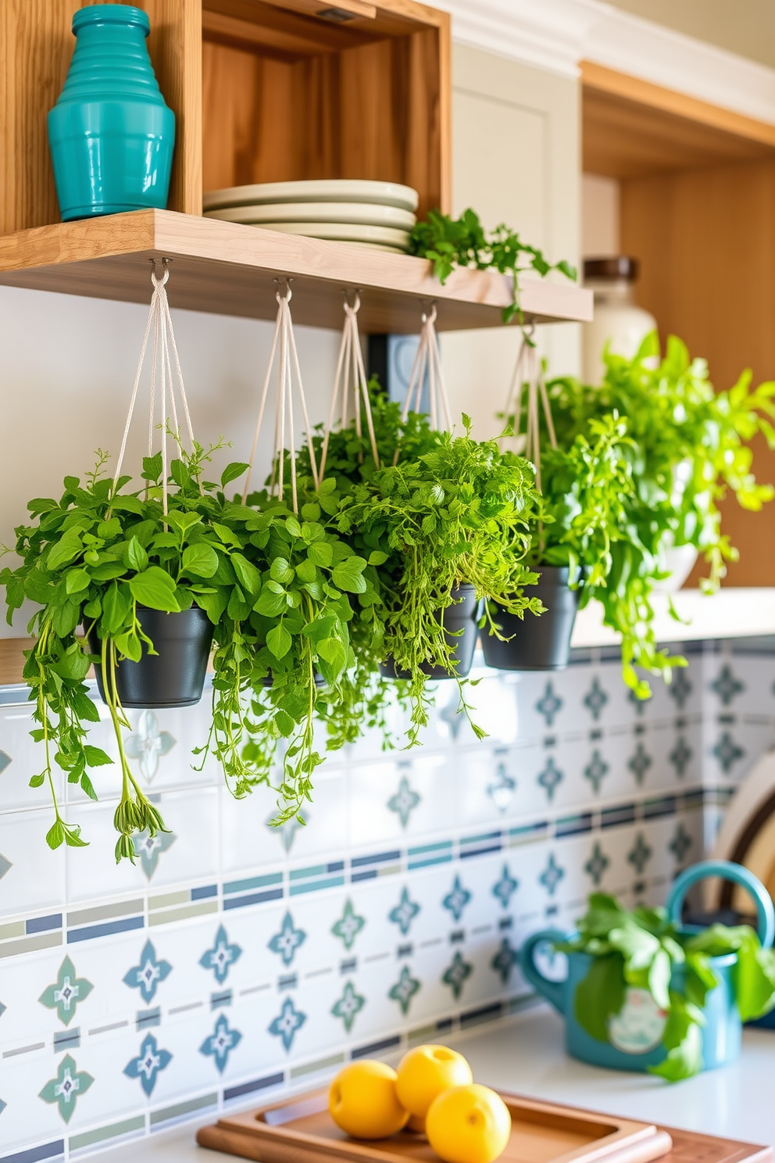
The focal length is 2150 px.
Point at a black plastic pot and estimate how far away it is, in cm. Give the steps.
Position in the image: (167, 660)
Edges: (102, 698), (210, 621)
Size in pixels = √((210 − 102)² + (698 − 621)²) = 133 px
True size ≈ 12.0 cm
Distance from the camera = focal length × true size ÷ size in pixels = 2150 × 12.0 ÷ 133 = 194.0 cm
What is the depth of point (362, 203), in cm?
215.6
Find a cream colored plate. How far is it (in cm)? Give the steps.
Position in the image: (316, 195)
Edges: (205, 195), (416, 192)
Size in pixels = √((416 − 205)² + (195 − 192)²) = 211 px
True size ≈ 21.0 cm
Distance from the camera = focal length × true size ÷ size in pixels = 2150 × 21.0 ÷ 211 = 214.0 cm
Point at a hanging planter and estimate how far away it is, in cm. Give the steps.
Position in the image: (292, 600)
Edges: (278, 824), (287, 284)
Size in pixels = √((287 − 278)² + (824 − 284)²) = 540 px
True size ≈ 50.6 cm
Distance from the camera = focal length × true size ÷ size in pixels = 2150 × 50.6 ÷ 540 = 201.5 cm
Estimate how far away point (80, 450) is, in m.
2.224
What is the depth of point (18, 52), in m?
2.106
